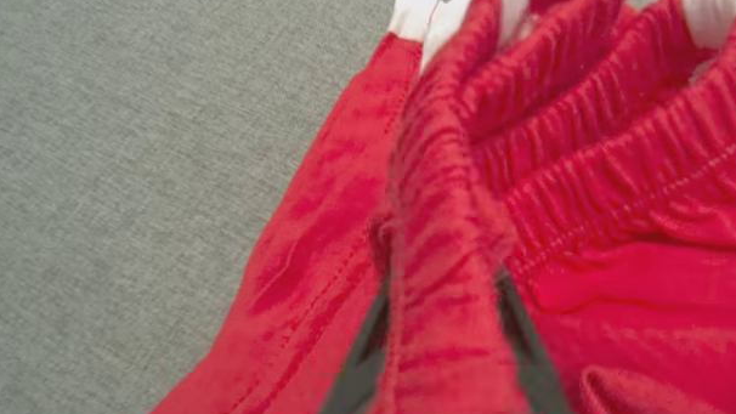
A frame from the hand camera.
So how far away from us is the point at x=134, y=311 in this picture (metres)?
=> 0.144 m
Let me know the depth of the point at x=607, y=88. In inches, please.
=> 4.9 in
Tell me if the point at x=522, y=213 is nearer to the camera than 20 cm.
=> yes
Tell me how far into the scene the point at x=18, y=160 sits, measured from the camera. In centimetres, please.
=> 17.3 cm
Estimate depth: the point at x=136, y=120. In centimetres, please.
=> 17.3 cm
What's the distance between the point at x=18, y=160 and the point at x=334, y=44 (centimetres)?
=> 9.3 cm
